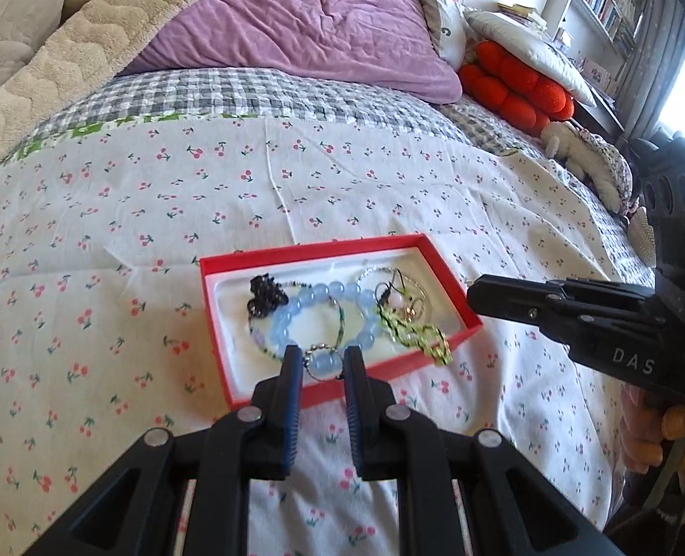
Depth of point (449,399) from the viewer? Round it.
0.22 m
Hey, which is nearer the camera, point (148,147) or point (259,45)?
point (148,147)
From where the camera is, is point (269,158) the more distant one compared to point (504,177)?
nope
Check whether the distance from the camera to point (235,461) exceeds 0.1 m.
nope
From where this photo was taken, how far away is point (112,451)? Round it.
0.12 m
